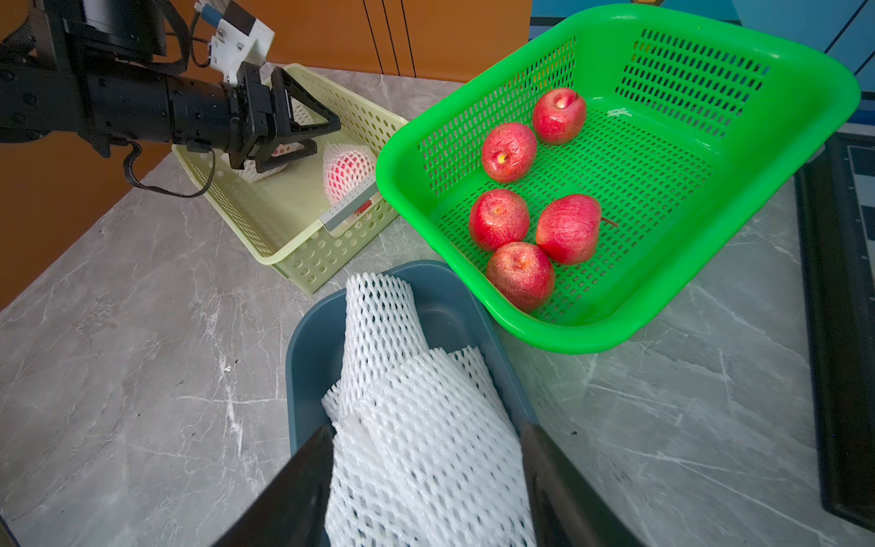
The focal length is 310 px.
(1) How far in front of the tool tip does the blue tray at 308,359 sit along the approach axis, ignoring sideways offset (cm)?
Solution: ~14.1 centimeters
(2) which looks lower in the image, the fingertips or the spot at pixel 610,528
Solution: The spot at pixel 610,528
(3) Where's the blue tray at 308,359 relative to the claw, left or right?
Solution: Left
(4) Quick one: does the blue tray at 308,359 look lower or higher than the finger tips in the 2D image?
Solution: Higher
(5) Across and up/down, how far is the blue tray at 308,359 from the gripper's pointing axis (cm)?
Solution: Left by 10.5 centimeters and down by 9.7 centimeters
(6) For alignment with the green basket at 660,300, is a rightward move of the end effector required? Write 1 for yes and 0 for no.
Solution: 1
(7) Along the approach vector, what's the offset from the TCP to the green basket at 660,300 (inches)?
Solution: ~3.9 inches
